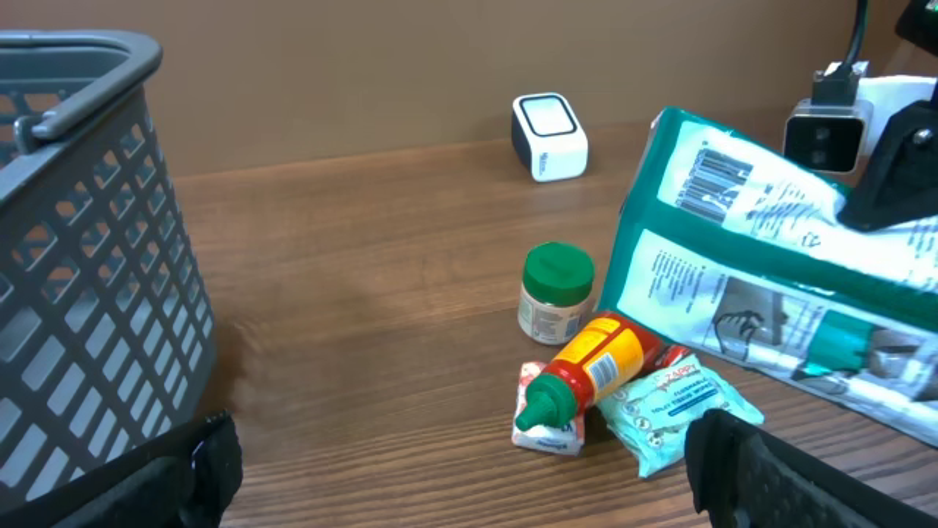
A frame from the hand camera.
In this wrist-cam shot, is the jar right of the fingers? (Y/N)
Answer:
Y
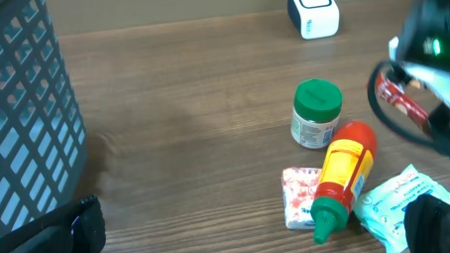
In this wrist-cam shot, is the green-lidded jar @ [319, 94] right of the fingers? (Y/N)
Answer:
Y
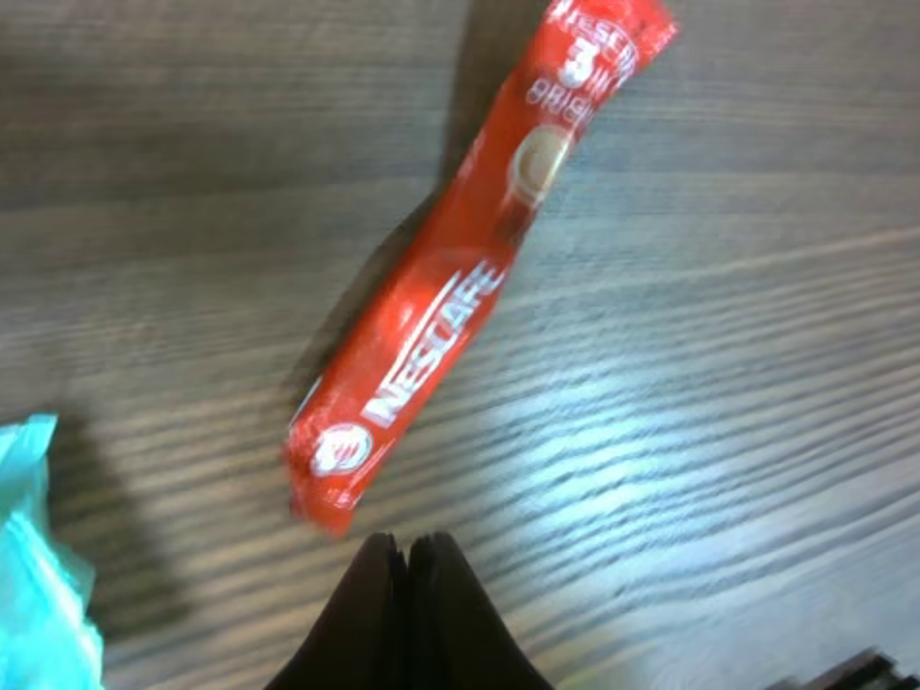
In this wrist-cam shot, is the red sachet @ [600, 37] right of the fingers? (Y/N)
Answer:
Y
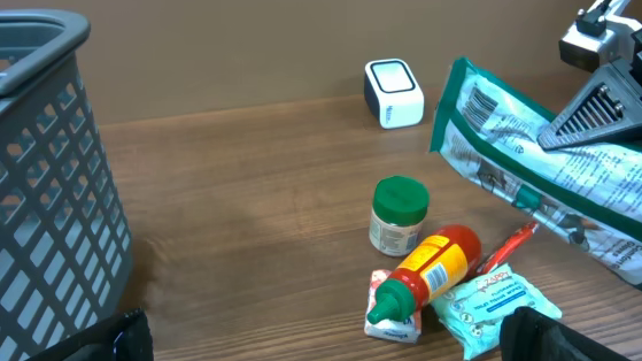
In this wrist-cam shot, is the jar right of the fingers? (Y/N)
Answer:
Y
